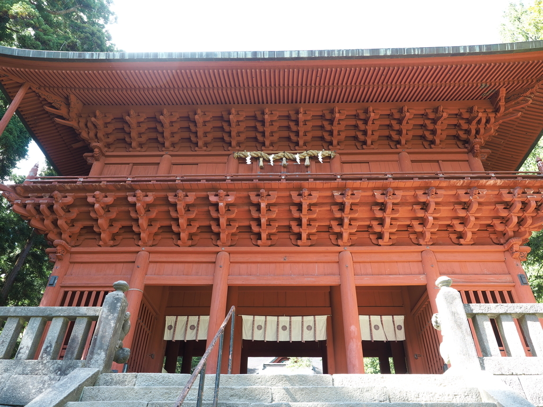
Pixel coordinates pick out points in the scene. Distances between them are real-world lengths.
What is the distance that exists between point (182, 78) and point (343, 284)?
6.35 metres

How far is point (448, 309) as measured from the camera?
215 inches

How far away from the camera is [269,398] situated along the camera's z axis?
14.7 ft

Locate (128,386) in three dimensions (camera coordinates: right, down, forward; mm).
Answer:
(-1723, 2209, 4746)

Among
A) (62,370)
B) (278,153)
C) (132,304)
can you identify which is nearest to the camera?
(62,370)

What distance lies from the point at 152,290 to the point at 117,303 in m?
4.95

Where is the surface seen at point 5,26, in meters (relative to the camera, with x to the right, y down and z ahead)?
(-9.81, -6.51, 14.49)

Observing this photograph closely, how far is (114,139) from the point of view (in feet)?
37.4

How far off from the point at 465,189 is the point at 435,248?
1.51 meters

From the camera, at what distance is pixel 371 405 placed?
4.25 meters

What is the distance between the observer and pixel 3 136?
14031 millimetres

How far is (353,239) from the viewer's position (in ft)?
31.1

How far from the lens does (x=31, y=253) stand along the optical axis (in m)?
15.6

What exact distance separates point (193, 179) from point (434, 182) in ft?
18.5

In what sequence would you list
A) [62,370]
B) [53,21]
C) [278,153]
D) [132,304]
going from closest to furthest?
[62,370]
[132,304]
[278,153]
[53,21]

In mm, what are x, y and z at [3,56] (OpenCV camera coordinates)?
(-6282, -3456, 9242)

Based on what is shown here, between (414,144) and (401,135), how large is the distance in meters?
0.57

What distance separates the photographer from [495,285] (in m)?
8.77

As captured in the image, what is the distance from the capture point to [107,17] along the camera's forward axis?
60.5 feet

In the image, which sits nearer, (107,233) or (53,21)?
(107,233)

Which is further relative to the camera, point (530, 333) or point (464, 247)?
point (464, 247)

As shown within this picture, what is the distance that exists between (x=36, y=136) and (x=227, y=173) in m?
5.84
